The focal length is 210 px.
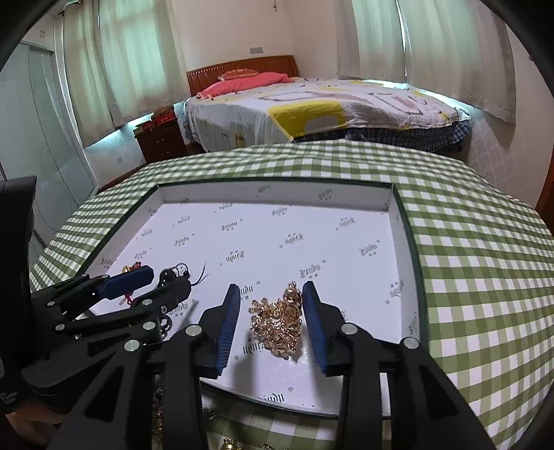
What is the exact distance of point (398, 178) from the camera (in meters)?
0.254

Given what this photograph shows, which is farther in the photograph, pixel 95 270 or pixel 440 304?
pixel 95 270

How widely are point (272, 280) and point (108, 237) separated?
21.9cm

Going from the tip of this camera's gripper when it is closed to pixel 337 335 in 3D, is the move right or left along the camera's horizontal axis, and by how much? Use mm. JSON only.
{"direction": "right", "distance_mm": 26}

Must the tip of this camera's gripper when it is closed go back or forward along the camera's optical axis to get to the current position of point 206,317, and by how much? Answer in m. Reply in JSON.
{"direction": "back", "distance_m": 0.041}

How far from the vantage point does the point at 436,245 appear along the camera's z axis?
6.65 inches

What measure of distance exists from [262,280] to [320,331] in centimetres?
10.0

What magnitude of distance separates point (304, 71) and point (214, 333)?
9.588 ft

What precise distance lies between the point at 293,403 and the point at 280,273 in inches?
4.16

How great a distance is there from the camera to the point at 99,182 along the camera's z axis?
1.882 metres

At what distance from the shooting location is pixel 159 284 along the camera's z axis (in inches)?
6.86

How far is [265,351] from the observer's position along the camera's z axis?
0.131m

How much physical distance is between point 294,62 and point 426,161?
2.734 m

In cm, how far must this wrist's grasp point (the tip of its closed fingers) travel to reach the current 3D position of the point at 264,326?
2.9

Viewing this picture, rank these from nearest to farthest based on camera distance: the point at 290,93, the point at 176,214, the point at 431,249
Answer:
the point at 431,249 < the point at 176,214 < the point at 290,93

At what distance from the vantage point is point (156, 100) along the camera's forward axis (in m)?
1.669

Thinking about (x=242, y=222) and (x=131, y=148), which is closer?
(x=242, y=222)

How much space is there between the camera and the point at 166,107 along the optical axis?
1.661 metres

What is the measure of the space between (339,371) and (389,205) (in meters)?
0.197

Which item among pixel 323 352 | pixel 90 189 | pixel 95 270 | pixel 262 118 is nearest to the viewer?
pixel 323 352

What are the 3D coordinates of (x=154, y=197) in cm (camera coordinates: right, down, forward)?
(-17.9, -6.2, 29.0)

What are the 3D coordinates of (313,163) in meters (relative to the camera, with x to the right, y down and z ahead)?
(0.066, -0.110, 0.300)

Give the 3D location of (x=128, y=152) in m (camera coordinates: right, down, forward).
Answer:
(-1.623, -0.976, 1.897)

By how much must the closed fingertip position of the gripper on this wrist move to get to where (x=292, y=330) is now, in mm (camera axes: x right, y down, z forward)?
(14, 26, 6)

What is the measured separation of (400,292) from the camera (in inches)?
5.60

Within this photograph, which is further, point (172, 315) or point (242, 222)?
point (242, 222)

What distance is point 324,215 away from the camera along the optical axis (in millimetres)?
224
